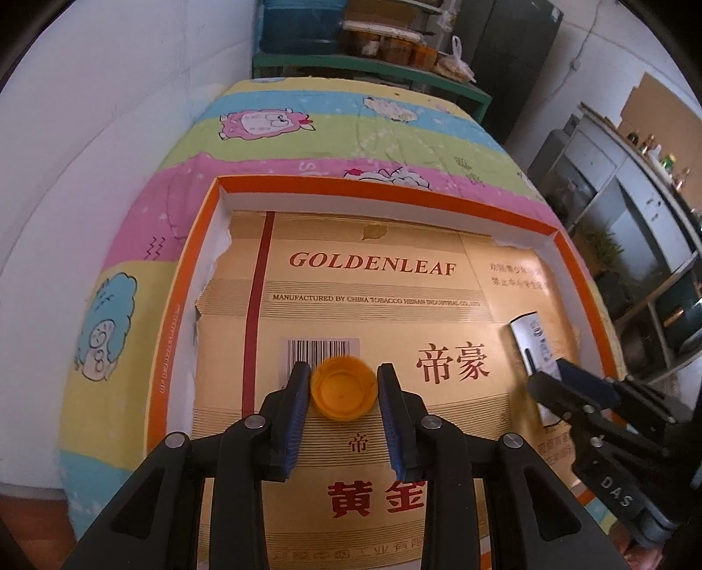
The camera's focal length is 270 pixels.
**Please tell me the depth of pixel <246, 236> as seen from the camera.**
About 17 cm.

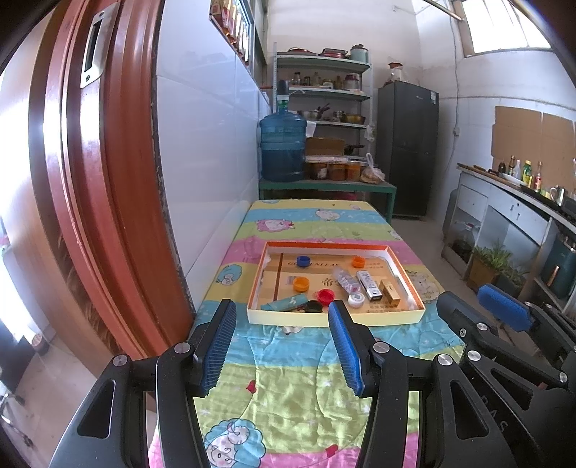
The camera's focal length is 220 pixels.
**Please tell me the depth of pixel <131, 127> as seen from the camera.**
About 17 cm.

